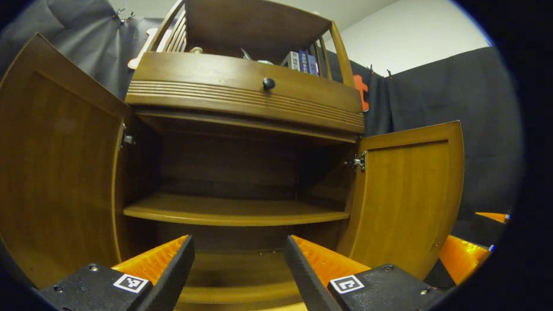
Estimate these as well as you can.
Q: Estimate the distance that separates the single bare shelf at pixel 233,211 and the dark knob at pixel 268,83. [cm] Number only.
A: 33.6
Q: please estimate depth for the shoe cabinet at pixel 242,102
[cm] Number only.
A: 33.5
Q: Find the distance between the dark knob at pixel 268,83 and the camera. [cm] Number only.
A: 34.3
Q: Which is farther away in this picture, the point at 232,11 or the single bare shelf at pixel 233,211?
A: point at 232,11
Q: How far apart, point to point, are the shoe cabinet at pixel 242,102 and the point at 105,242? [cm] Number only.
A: 38.5
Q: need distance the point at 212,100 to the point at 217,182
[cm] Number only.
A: 39.6
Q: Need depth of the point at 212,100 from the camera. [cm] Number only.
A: 31.5
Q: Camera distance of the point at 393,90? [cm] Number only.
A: 90.8
